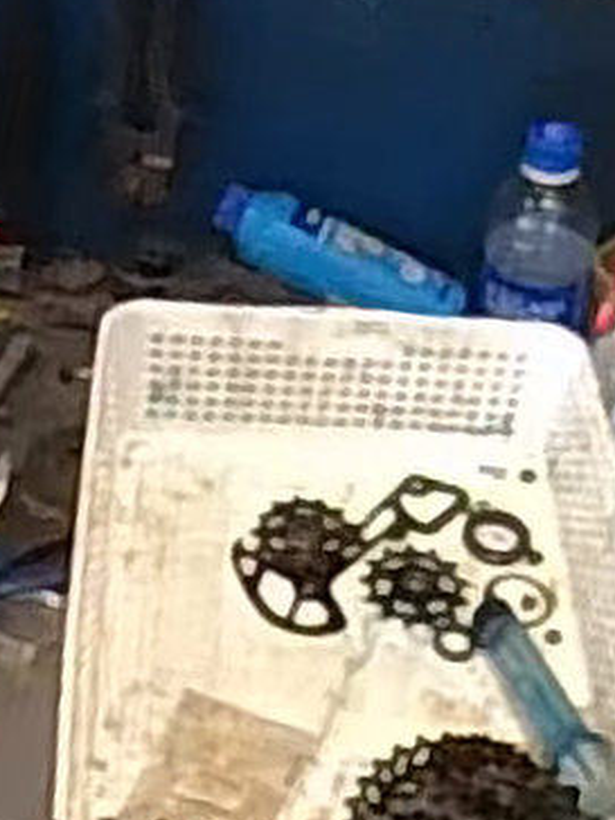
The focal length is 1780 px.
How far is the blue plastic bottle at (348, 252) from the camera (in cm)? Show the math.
Endpoints: (217, 205), (459, 315)
Actual span ≈ 15.4 cm
Span in the image = √((459 - 217)² + (315 - 205)²) = 266 px
Distance = focal length · actual span / span in the image = 1780 · 15.4 / 266 = 103.1 cm
